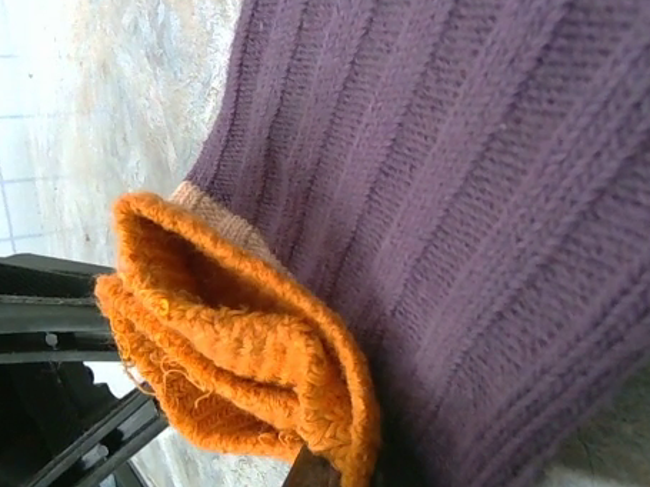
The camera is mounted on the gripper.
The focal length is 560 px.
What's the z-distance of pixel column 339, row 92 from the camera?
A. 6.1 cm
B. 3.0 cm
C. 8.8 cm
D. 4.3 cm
C
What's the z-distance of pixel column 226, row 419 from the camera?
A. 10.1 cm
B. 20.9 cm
A
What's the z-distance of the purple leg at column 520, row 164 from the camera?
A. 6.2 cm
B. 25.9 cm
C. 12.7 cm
A
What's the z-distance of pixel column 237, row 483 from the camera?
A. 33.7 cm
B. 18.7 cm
B
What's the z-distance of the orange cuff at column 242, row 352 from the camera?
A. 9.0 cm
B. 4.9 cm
A
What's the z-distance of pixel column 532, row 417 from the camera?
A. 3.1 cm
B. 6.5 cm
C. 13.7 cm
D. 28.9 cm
B
